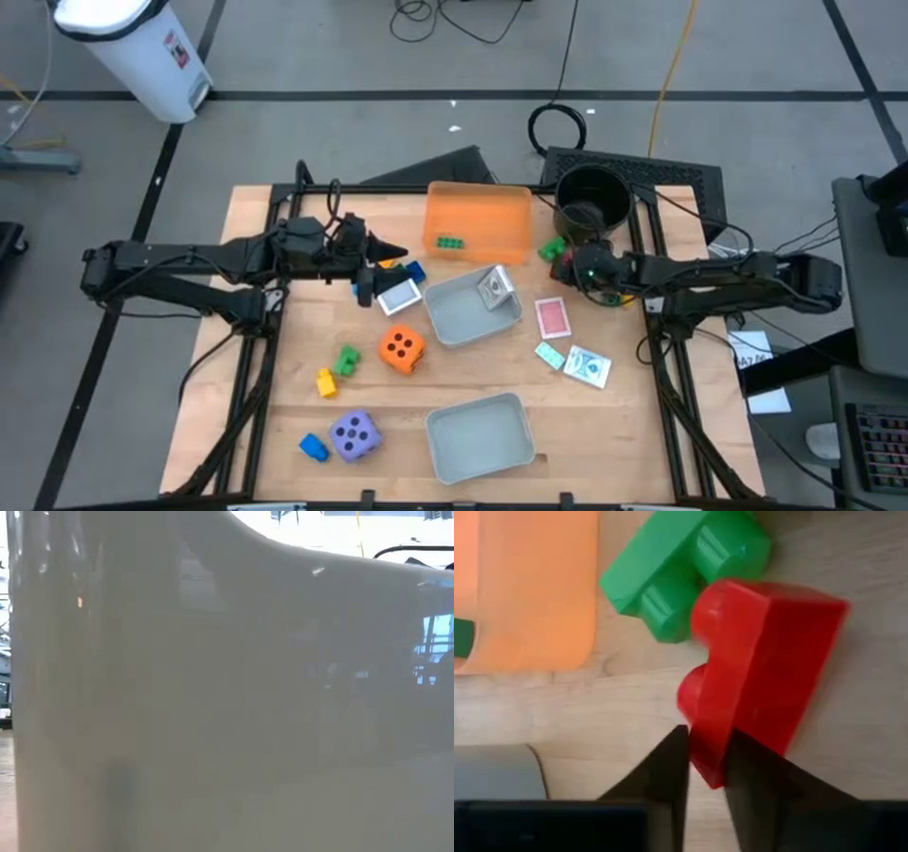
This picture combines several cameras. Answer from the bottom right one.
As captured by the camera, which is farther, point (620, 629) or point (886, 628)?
point (620, 629)

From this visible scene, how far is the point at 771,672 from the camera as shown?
0.086m

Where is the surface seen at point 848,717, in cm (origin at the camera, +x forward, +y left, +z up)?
(10.7, -5.8, -1.2)

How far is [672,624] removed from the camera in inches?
4.77

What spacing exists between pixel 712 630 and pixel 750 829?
0.056 metres

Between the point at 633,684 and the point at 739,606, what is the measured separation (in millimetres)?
91

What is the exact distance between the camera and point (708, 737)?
0.093 metres

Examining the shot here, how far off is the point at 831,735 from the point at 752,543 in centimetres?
7.3

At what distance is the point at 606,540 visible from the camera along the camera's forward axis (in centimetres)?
17.4

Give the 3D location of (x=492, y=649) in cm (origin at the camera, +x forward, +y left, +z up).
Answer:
(24.0, 15.1, 2.5)

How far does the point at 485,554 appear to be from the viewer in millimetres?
253

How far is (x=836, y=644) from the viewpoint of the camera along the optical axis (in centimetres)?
11.0

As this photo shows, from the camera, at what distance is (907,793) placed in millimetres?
97

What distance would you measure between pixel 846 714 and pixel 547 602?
187 millimetres

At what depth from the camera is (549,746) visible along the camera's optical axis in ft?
0.647

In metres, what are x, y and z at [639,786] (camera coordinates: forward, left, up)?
(0.062, 0.008, -0.021)

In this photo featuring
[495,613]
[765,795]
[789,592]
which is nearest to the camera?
[765,795]

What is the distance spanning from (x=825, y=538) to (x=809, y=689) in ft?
0.188

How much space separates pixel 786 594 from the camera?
0.083 metres

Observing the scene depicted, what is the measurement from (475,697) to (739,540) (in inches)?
9.97

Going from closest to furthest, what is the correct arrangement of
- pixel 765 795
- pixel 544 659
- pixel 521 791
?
pixel 765 795, pixel 521 791, pixel 544 659

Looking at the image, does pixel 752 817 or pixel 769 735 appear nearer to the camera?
pixel 752 817
